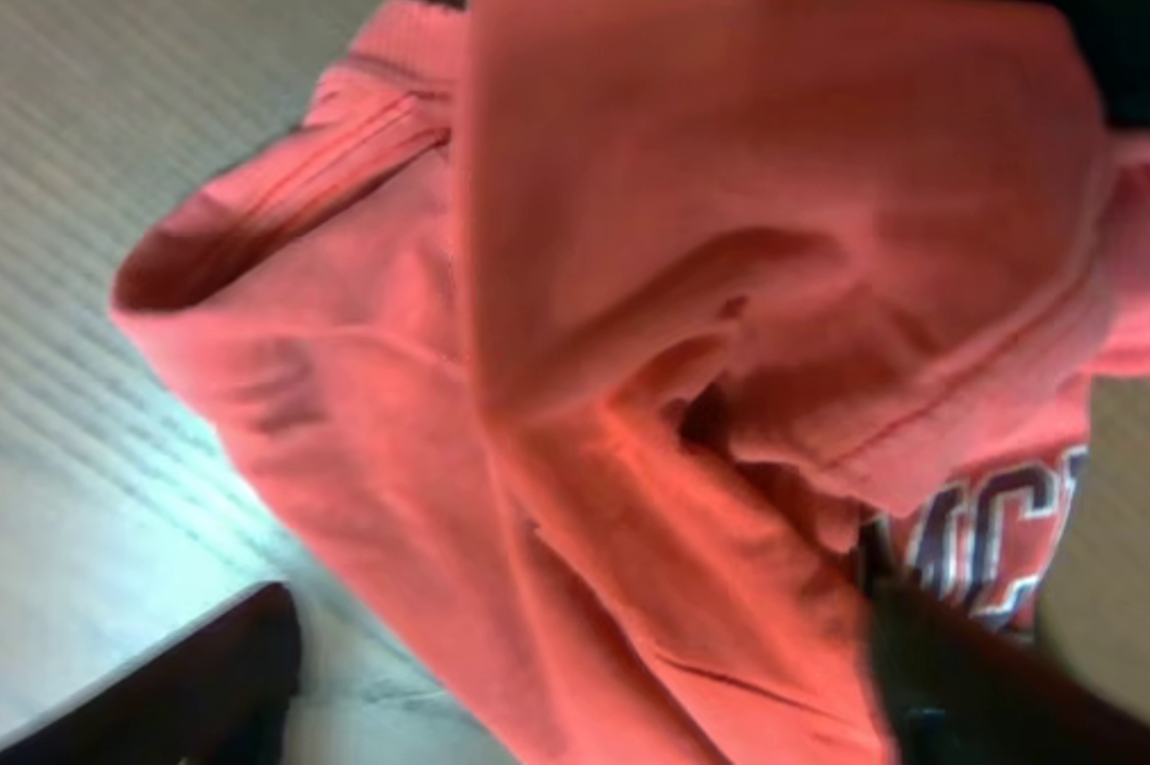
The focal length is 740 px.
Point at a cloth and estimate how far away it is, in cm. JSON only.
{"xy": [679, 274], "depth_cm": 14.3}
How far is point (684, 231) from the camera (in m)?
0.142
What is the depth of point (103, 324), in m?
0.168
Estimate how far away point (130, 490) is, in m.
0.181
